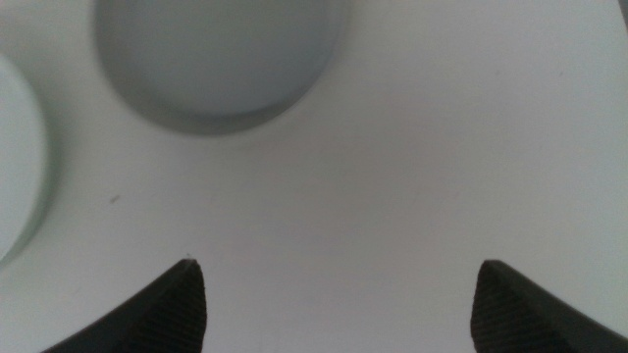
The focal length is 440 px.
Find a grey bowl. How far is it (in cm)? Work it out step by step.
Position in the image: (221, 59)
Opposite edges: (102, 67), (326, 67)
Size in the image = 326 - 102 = 224 px
Actual size ≈ 17.0 cm
Distance from the camera = focal length · actual size / size in the image = 440 · 17.0 / 224 = 33.4 cm
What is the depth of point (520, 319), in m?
0.094
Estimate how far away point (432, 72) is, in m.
0.306
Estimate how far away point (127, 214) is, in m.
0.316
